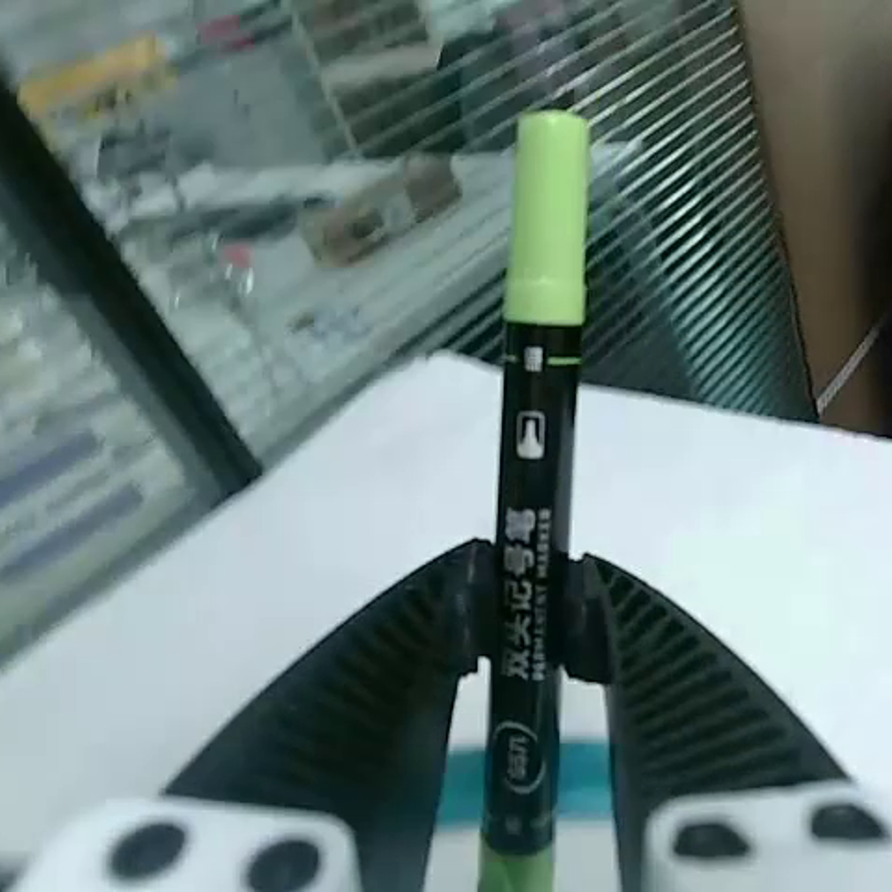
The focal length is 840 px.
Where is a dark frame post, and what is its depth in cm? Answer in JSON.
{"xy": [108, 279], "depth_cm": 58.4}
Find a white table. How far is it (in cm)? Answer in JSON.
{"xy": [887, 595], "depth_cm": 38.6}
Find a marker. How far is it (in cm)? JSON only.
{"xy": [530, 484], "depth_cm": 13.2}
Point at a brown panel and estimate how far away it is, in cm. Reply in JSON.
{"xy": [822, 186], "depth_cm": 125.8}
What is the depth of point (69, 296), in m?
0.58
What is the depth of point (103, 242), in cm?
57.5
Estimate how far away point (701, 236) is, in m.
1.09
